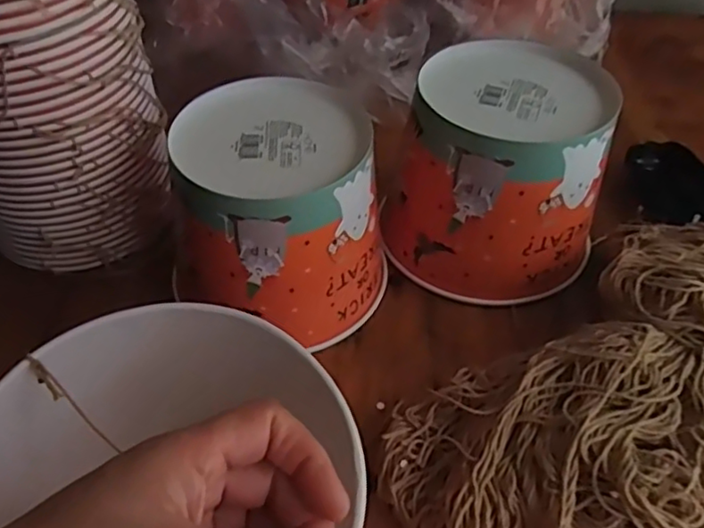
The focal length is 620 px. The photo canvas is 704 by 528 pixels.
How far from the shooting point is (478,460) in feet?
1.129

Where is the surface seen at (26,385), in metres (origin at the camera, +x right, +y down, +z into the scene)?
(-0.149, 0.056, 0.267)

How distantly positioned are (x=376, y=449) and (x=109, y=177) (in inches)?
10.44

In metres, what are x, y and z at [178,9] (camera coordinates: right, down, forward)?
(-0.154, -0.227, 0.532)

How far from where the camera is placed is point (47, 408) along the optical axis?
0.272 m

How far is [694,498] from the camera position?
31.4 centimetres

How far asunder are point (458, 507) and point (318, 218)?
0.573 feet

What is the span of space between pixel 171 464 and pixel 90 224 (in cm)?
30.7

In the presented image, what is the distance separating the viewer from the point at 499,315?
1.514ft

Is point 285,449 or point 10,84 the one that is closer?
point 285,449

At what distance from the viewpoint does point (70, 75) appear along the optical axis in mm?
368

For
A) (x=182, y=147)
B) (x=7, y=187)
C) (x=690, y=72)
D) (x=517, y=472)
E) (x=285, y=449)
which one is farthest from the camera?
(x=690, y=72)

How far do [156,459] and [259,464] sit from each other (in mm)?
44

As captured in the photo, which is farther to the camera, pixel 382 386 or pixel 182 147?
pixel 382 386

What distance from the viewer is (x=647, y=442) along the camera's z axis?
0.335m

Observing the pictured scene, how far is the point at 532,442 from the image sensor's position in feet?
1.128

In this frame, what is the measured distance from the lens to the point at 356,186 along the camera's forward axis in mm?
371

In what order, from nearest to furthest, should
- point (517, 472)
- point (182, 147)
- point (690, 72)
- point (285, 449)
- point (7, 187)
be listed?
point (285, 449) → point (517, 472) → point (182, 147) → point (7, 187) → point (690, 72)

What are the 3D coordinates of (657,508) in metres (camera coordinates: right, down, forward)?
(0.142, 0.115, 0.310)

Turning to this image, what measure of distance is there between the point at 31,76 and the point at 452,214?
28.3 cm

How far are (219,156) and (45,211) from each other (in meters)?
0.152

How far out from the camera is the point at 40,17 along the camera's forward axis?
0.331 meters
